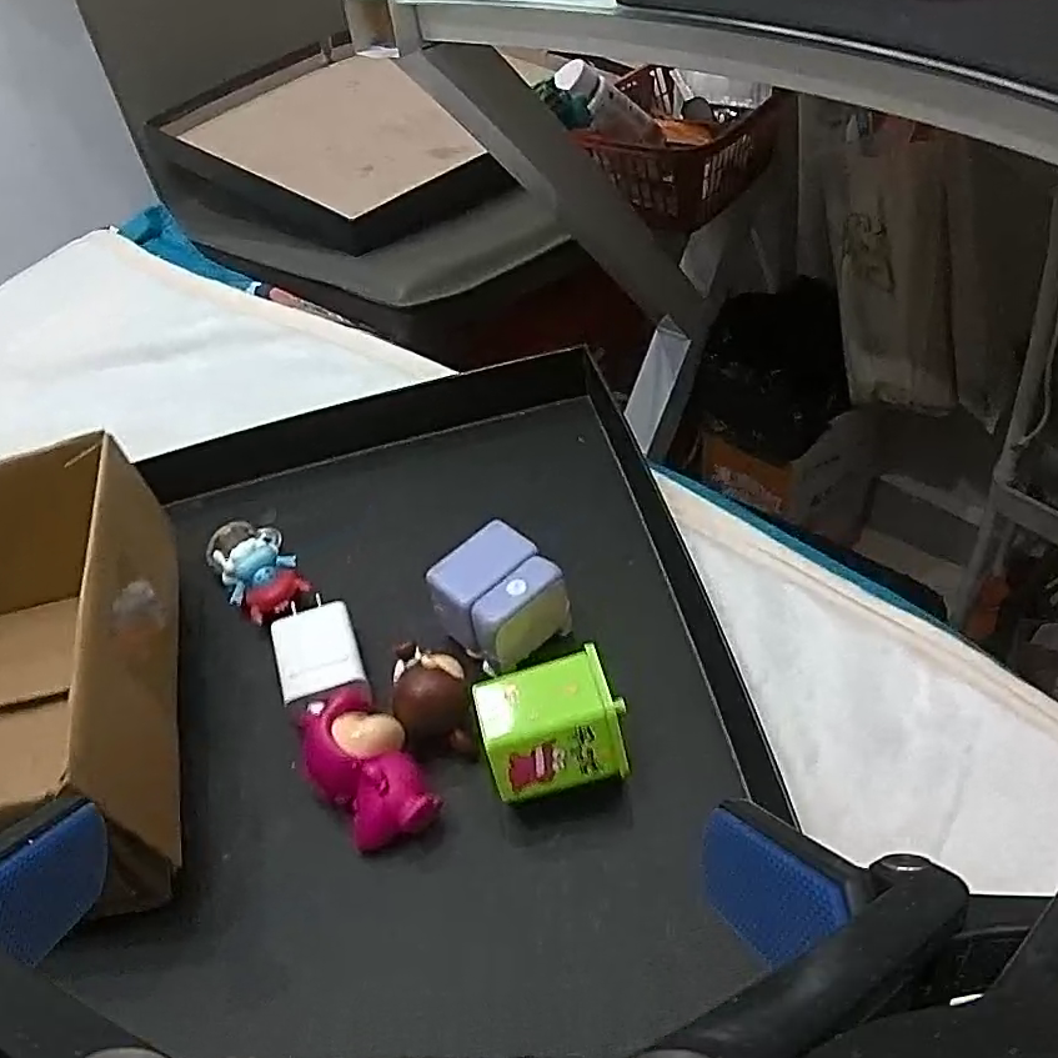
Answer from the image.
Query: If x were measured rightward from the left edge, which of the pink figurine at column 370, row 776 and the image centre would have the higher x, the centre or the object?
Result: the centre
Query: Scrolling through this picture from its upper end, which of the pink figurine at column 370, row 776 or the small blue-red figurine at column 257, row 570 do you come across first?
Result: the small blue-red figurine
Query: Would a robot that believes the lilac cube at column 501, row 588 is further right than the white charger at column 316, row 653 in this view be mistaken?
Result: no
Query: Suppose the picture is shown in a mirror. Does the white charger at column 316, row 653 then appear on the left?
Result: no
